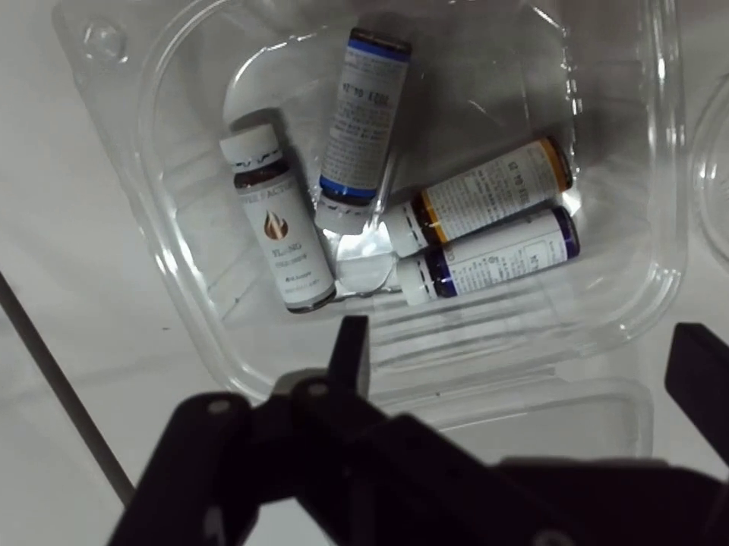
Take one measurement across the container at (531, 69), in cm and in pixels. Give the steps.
Physical span: about 24.7 cm
Edges: (131, 207), (686, 207)
Span in pixels = 686 - 131 = 555 px
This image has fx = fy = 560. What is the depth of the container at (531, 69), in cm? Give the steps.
Distance from the camera = focal length * physical span / span in pixels = 560 * 24.7 / 555 = 24.9 cm
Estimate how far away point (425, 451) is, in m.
0.089
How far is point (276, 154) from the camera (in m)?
0.221
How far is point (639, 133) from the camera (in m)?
0.242
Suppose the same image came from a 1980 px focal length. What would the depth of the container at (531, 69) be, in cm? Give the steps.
Distance from the camera = focal length * physical span / span in pixels = 1980 * 24.7 / 555 = 88.1 cm
